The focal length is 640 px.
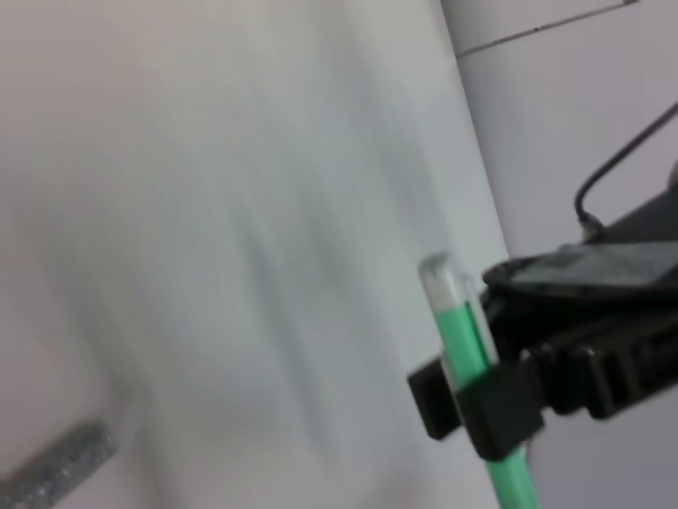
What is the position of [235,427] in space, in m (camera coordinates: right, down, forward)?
(-0.051, 0.079, 0.295)

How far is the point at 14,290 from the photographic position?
210mm

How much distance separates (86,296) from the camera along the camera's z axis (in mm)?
234

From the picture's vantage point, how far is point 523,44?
66.0 centimetres

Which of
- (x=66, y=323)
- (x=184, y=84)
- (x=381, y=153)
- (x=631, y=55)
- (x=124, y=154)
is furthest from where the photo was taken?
(x=631, y=55)

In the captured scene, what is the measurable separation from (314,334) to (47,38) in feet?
0.65

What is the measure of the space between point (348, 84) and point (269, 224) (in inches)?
5.98

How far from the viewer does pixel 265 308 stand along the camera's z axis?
32.6 centimetres

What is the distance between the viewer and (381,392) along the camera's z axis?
426mm

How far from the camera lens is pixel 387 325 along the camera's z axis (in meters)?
0.45

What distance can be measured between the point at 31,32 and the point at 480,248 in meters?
0.50

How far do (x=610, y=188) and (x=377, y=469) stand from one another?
0.44m

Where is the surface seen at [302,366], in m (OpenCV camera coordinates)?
(-0.024, 0.060, 0.349)

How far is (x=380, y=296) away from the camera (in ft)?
1.46

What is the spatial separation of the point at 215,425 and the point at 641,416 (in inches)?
22.30

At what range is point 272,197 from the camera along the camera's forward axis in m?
0.35

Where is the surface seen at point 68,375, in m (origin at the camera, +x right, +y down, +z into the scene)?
(-0.096, 0.041, 0.223)

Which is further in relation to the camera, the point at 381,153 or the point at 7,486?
the point at 381,153

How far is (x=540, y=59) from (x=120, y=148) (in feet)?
1.71

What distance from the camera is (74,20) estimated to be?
24.8 cm

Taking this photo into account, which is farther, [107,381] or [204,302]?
[204,302]

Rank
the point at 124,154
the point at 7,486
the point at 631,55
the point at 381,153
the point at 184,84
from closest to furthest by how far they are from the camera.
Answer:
1. the point at 7,486
2. the point at 124,154
3. the point at 184,84
4. the point at 381,153
5. the point at 631,55

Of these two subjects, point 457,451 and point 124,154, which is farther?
point 457,451
